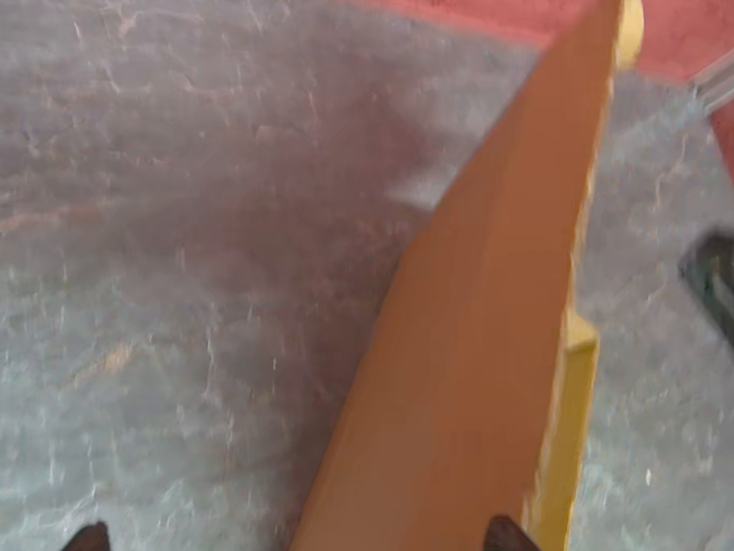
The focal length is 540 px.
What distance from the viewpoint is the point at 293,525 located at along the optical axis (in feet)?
1.18

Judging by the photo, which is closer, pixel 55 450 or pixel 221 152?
pixel 55 450

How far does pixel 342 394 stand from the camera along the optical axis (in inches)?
15.83

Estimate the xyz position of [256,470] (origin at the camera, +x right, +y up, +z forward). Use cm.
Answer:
(-7.4, -11.9, 35.8)

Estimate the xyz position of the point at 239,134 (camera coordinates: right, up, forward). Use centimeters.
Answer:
(-10.7, 10.9, 43.7)

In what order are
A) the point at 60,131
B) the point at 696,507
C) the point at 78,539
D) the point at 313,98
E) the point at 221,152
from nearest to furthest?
the point at 78,539 → the point at 60,131 → the point at 221,152 → the point at 313,98 → the point at 696,507

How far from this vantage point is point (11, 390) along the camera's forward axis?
0.31 m

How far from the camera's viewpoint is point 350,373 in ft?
1.35

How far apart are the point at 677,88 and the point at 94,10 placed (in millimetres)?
713

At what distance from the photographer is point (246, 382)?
1.224ft

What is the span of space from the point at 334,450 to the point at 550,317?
0.23 meters

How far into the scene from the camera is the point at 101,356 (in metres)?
0.34

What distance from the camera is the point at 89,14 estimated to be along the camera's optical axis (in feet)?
1.34

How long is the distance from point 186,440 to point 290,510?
80 mm

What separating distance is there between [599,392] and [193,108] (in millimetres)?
421

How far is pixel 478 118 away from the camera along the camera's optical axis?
0.57m

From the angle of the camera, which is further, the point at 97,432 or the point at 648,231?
the point at 648,231

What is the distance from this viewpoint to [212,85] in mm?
440

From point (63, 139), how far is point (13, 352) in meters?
0.15

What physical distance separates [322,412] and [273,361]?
0.05 metres

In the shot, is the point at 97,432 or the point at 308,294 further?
the point at 308,294

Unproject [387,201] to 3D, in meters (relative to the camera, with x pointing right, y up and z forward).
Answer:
(0.016, 0.062, 0.484)

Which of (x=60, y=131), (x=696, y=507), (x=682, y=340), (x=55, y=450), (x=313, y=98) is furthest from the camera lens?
(x=682, y=340)
